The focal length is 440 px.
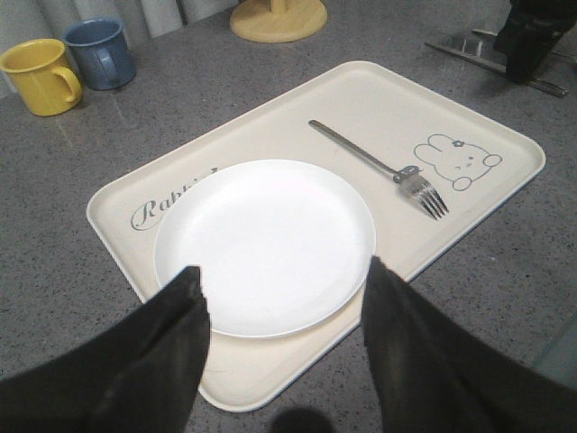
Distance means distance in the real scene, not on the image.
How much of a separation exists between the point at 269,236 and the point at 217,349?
0.343 feet

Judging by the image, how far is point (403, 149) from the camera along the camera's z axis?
452mm

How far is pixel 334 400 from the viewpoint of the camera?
0.954 feet

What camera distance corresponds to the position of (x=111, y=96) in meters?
0.573

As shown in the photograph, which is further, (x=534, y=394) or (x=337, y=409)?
(x=337, y=409)

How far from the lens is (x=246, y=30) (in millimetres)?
651

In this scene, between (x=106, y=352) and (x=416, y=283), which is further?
(x=416, y=283)

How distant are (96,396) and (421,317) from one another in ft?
0.195

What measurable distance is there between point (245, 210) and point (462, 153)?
0.724ft

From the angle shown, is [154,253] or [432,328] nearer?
[432,328]

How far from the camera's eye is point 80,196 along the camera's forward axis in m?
0.446

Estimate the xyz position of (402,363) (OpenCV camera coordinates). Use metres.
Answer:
(0.023, 0.034, 0.092)

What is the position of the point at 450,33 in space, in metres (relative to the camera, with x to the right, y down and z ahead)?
(0.219, -0.222, 0.607)

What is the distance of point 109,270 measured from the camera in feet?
1.241

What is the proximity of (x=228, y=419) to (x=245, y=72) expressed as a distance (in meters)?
0.429

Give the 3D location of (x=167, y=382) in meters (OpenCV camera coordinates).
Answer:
(-0.023, 0.036, 0.086)

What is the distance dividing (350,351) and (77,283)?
0.231 m

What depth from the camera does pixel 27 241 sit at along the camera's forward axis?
1.344 feet

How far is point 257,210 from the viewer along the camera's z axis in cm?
40.6

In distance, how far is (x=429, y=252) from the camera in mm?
362

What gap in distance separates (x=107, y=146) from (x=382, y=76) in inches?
13.14

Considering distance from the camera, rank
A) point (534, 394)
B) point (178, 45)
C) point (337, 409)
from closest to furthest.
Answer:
1. point (534, 394)
2. point (337, 409)
3. point (178, 45)

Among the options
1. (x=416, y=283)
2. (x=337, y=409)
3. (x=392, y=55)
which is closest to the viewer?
(x=337, y=409)
